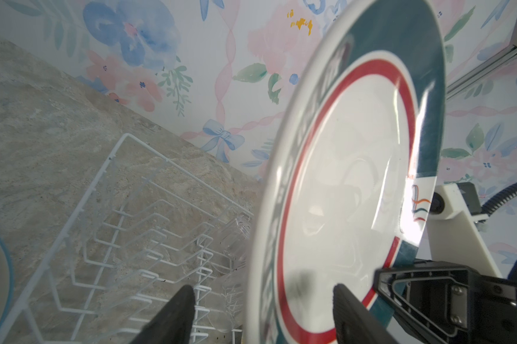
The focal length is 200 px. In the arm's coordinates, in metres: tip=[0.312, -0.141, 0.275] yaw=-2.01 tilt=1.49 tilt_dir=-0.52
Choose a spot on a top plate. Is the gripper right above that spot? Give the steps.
Top plate: at (343, 212)
Going straight down, the gripper lands at: (262, 296)
Offset right in the image ≈ 0.022 m
Offset up in the image ≈ 0.040 m
Image right, in the arm's axes = (cos(yaw), sin(yaw)) = (cos(-2.01), sin(-2.01)) = (-0.425, -0.905)
Image up, in the arm's axes = (-sin(yaw), cos(yaw)) = (0.905, -0.425)
Move = offset right × image right + offset up × image up = 0.022 × (-0.425, -0.905) + 0.040 × (0.905, -0.425) = (0.027, -0.037) m
Target = tip + move = (0.312, -0.141) + (0.027, -0.037) = (0.339, -0.178) m
Length of the move = √(0.027² + (-0.037)²) = 0.046 m
Lined up (within 0.02 m)? 0.046 ≥ 0.02, so no
